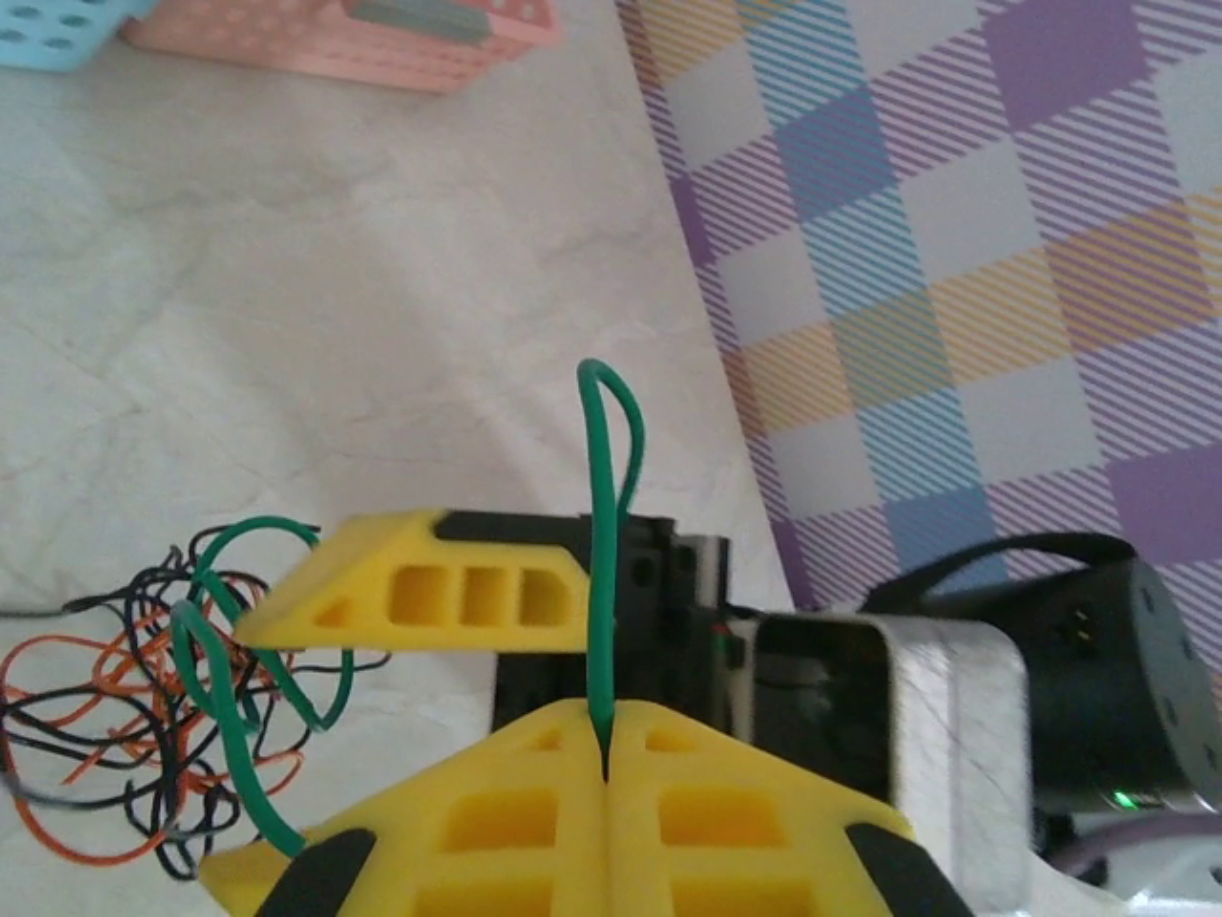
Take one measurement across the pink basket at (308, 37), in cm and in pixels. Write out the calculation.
Real size ≈ 18.9 cm
Edges: (140, 45), (535, 45)
Size in the image = 535 - 140 = 395 px
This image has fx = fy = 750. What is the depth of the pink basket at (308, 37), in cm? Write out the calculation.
Depth = focal length * real size / size in the image = 750 * 18.9 / 395 = 35.9 cm
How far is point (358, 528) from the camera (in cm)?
14.7
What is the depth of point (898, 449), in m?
0.663
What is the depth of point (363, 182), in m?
0.386
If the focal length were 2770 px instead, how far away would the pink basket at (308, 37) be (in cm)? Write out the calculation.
Depth = focal length * real size / size in the image = 2770 * 18.9 / 395 = 132.5 cm
